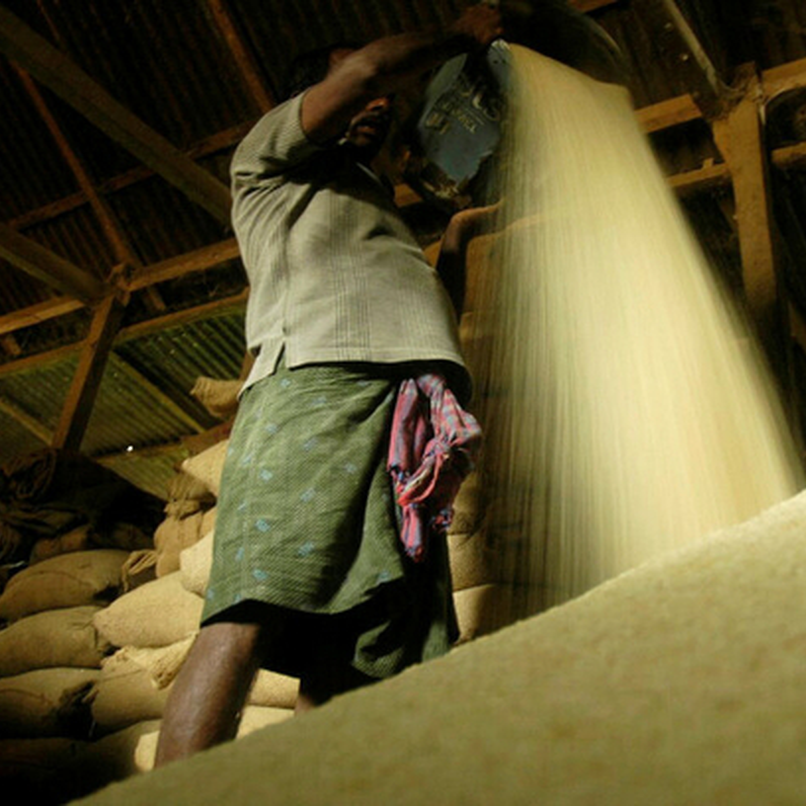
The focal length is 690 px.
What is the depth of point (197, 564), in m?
2.320
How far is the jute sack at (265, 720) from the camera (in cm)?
202.3
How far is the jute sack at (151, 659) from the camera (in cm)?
227.1
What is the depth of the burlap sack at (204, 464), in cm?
255.1
